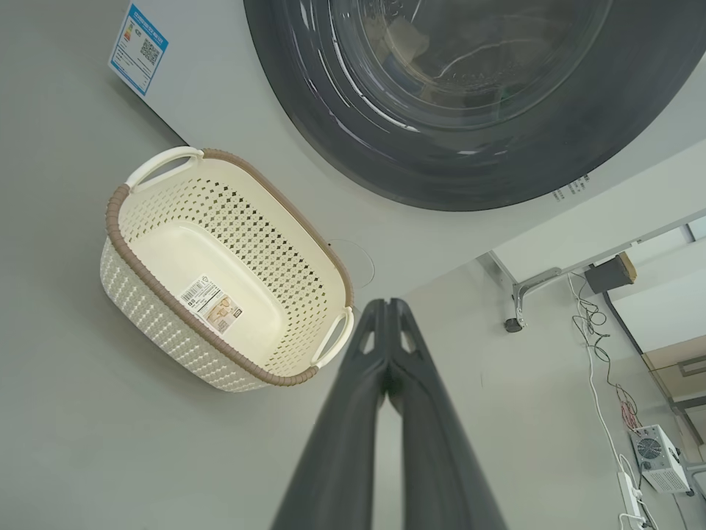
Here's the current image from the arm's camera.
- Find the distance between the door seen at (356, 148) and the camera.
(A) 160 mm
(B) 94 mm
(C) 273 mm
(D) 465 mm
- D
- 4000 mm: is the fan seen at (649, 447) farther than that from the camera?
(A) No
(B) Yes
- A
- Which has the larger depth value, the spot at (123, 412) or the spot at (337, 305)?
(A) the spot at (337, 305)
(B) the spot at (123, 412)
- A
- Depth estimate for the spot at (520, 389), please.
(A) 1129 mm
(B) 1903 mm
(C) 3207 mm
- A
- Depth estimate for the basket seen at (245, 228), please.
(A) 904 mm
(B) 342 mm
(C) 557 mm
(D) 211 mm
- C
